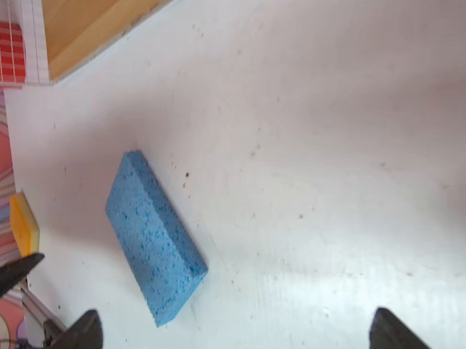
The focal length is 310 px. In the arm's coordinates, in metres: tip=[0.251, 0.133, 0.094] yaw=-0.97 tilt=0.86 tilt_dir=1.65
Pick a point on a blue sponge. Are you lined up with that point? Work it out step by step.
Blue sponge: pixel (163, 257)
Spot straight below the gripper: (347, 246)
Gap right in the image ≈ -0.142 m
Gap up in the image ≈ -0.042 m
Image right, in the arm's axes = (cos(yaw), sin(yaw)) = (cos(-0.97), sin(-0.97)) = (0.565, -0.825)
Image up, in the arm's axes = (-sin(yaw), cos(yaw)) = (0.825, 0.565)
Move = gap right * image right + gap up * image up = -0.142 * (0.565, -0.825) + (-0.042) * (0.825, 0.565) = (-0.115, 0.093) m
New position = tip + move = (0.251, 0.133) + (-0.115, 0.093) = (0.136, 0.226) m
Length of the move = sqrt((-0.115)^2 + 0.093^2) = 0.148 m
Lined up (within 0.02 m)? 0.148 >= 0.02, so no
